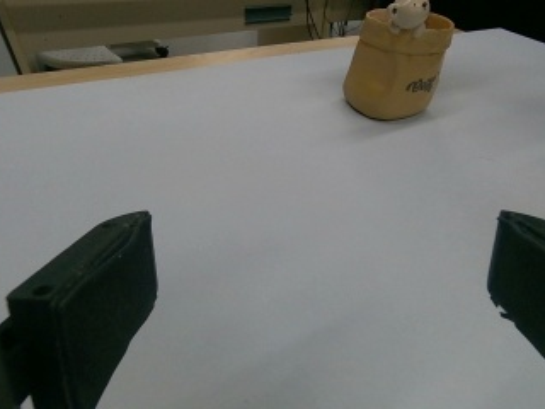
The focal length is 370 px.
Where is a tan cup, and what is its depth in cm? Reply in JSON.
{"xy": [394, 69], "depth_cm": 29.9}
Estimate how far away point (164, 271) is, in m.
0.187
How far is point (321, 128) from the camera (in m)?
0.312
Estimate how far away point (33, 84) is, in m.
0.385
